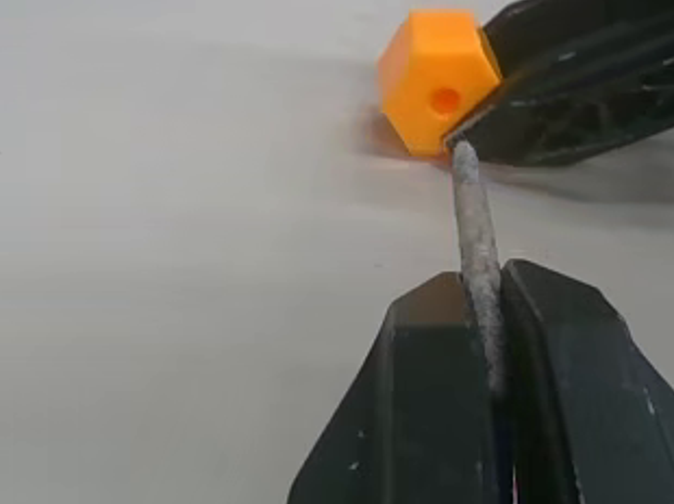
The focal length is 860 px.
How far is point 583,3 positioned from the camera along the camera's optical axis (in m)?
0.217

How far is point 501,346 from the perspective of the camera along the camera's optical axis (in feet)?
0.284

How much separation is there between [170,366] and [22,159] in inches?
3.11

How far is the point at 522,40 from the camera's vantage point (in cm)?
22.3

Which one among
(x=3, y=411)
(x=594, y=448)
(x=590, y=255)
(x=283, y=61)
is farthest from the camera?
(x=283, y=61)

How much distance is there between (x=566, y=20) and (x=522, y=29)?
0.012m

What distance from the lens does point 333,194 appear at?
204 millimetres

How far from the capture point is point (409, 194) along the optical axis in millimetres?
206

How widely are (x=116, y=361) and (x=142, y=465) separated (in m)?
0.024

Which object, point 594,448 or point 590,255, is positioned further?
point 590,255

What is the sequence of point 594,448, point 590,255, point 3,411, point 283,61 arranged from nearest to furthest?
point 594,448, point 3,411, point 590,255, point 283,61

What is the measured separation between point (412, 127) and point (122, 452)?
0.111 m

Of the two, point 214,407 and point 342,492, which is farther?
point 214,407

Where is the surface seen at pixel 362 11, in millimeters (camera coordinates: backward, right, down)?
(-299, 9, -85)

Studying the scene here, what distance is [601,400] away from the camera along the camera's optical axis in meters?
0.069

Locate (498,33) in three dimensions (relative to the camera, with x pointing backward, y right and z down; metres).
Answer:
(-0.226, 0.044, -0.059)

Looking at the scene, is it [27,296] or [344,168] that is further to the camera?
[344,168]

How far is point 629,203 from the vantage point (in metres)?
0.210

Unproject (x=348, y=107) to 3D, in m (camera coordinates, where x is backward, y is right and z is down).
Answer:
(-0.240, 0.004, -0.041)

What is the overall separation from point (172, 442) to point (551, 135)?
11.6 cm

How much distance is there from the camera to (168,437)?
142 millimetres

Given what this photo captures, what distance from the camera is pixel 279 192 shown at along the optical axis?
0.666ft

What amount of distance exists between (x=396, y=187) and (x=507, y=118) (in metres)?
0.032
